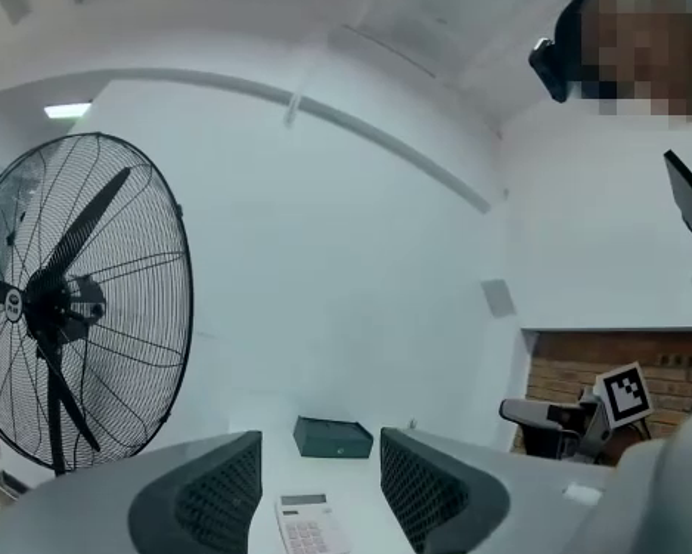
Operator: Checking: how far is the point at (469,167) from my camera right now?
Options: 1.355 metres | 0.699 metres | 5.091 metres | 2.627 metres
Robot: 1.355 metres
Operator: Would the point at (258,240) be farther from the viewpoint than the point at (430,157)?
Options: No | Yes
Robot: No
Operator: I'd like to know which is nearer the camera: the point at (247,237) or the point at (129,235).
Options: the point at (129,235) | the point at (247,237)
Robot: the point at (129,235)
